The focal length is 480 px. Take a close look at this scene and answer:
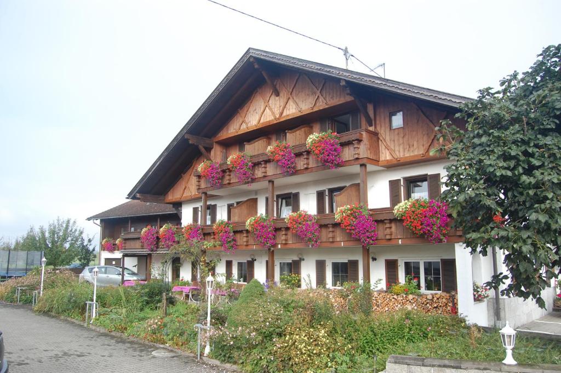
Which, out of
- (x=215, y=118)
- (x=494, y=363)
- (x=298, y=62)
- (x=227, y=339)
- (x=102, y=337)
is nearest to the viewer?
(x=494, y=363)

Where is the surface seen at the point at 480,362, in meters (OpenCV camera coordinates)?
(3.36, 2.96, 8.05)

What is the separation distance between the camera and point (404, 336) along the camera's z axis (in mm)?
10805

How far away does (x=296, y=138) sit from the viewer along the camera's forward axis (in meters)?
20.3

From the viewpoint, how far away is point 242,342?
10977mm

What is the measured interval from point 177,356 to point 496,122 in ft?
30.7

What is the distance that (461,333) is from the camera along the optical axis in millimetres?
10891

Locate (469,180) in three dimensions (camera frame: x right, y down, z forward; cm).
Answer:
(355, -11, 901)

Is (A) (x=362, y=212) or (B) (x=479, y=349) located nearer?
(B) (x=479, y=349)

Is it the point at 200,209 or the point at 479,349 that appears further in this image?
the point at 200,209

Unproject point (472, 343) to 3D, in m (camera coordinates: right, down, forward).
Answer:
(3.82, 3.12, 9.52)

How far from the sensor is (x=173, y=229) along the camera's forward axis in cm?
2497

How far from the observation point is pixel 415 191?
17141 mm

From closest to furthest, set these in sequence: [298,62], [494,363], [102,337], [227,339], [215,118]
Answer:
[494,363], [227,339], [102,337], [298,62], [215,118]

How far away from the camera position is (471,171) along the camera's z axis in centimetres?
891

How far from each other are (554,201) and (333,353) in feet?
17.2

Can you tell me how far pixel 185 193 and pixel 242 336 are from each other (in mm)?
16774

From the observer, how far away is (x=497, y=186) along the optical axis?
9023 millimetres

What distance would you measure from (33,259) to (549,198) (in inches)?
1412

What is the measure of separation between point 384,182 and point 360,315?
727cm

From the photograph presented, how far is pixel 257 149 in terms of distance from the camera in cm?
2216

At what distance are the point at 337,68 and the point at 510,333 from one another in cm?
1213

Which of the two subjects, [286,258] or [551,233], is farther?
[286,258]
